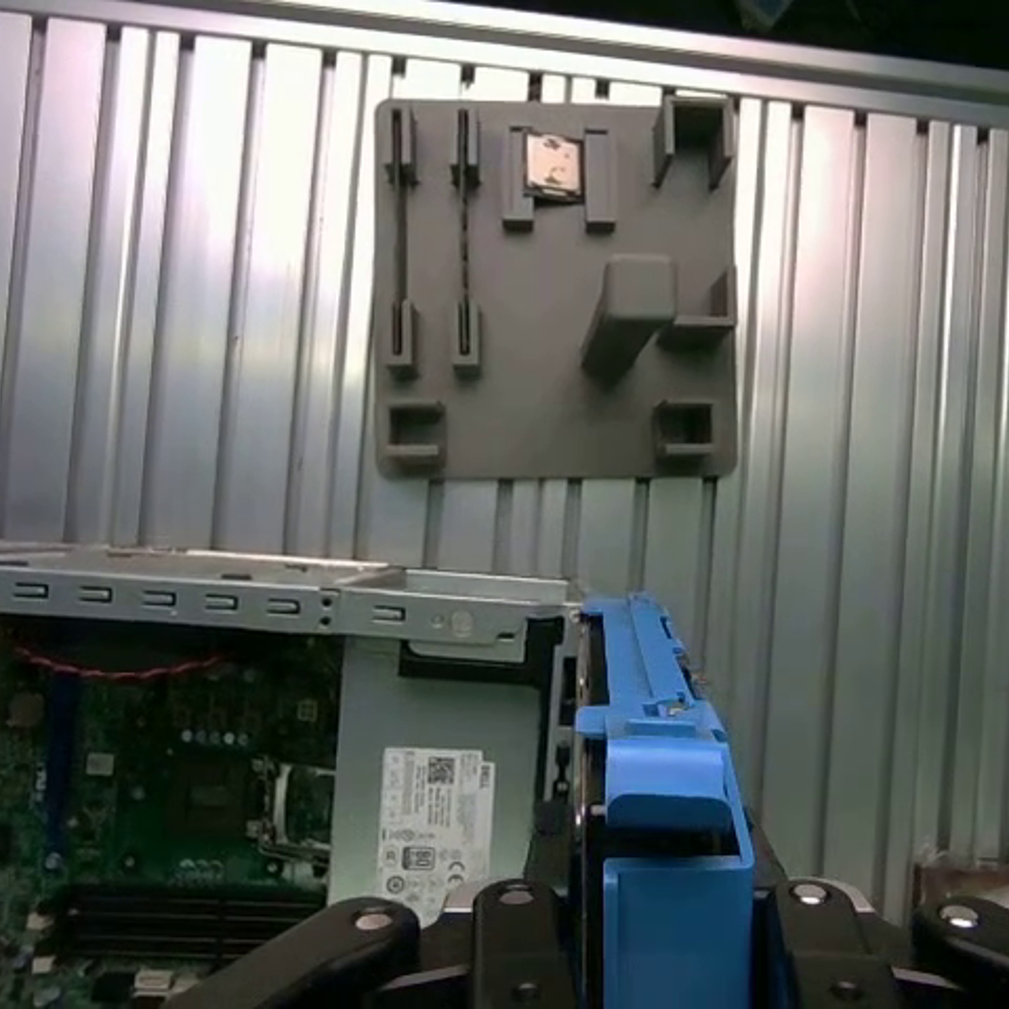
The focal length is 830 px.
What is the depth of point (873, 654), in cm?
50.0
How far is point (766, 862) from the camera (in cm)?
12.1
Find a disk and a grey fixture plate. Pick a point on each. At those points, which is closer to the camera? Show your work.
Disk: pixel (659, 843), depth ≈ 11.7 cm
Grey fixture plate: pixel (558, 284), depth ≈ 47.8 cm
Compare the depths: 11.7 < 47.8
Answer: disk
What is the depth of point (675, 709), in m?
0.139
